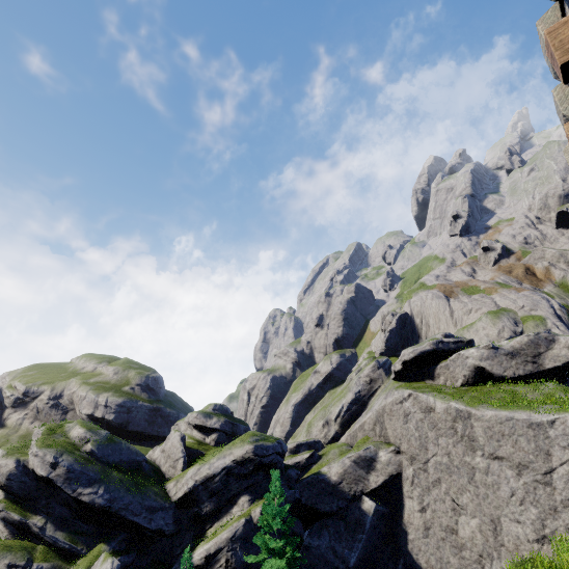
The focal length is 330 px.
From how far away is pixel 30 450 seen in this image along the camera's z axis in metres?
30.0

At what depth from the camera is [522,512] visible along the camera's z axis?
2404 cm

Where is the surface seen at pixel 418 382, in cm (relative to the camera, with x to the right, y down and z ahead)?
(1594, 1178, 3926)

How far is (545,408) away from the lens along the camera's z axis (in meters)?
25.2

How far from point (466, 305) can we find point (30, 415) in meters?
77.7

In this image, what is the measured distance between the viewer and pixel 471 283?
66.0m

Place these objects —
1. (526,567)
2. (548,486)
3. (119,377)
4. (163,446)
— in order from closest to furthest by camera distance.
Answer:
(526,567) → (548,486) → (163,446) → (119,377)

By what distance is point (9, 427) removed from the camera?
176 feet

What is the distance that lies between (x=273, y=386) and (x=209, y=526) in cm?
4472

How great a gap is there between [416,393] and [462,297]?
34.6m

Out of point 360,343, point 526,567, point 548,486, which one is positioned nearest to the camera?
point 526,567

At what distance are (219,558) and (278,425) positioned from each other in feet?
127

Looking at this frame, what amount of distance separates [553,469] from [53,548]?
40095 mm

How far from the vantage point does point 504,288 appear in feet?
198

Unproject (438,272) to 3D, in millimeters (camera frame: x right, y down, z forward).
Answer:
(35635, -2491, 77718)

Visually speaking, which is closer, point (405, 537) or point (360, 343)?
point (405, 537)

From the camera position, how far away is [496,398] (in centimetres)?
3094

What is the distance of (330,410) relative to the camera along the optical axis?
49.2 meters

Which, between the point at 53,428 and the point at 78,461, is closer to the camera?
the point at 78,461

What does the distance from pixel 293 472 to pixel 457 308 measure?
42.7 m

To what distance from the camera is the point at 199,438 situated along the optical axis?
41.0 metres

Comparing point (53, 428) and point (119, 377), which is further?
point (119, 377)

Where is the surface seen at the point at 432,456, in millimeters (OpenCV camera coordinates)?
(14270, 16695, 31629)
